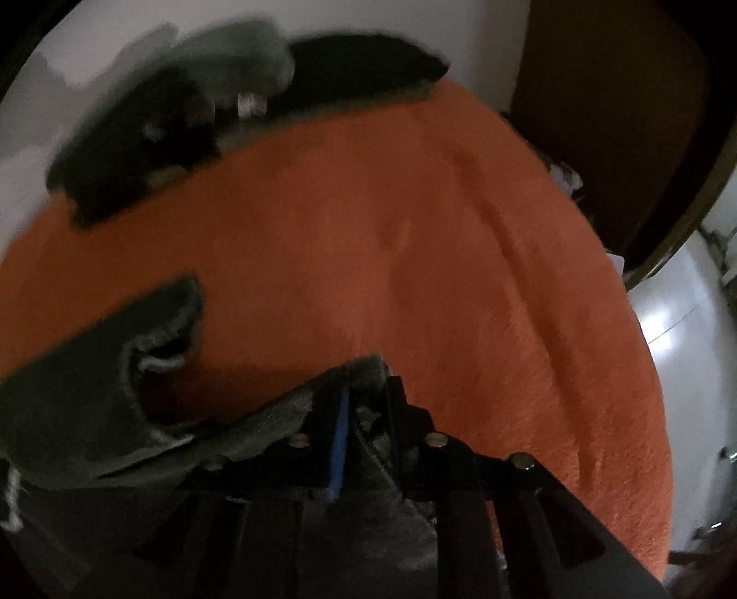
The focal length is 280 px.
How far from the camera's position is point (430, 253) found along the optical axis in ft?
0.643

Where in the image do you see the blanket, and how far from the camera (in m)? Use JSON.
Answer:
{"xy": [414, 253], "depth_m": 0.196}

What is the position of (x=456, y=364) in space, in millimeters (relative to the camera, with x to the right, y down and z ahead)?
(53, 33, 164)

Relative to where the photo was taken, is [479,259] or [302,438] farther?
[479,259]

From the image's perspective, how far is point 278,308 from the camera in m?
0.178

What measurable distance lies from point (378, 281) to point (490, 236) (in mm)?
98

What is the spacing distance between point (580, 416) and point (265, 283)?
0.236 m

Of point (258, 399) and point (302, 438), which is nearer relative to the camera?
point (302, 438)

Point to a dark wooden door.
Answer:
[599,115]

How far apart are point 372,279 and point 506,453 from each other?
140 mm

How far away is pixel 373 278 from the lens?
7.36 inches

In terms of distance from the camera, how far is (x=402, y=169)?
0.233 metres

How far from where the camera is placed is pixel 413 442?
7.8 centimetres

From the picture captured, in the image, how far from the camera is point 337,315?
17.5 centimetres

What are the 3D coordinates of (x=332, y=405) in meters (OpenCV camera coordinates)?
(-0.013, 0.034, 0.096)

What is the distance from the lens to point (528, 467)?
6.3 centimetres

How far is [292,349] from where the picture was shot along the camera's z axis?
16.7 cm
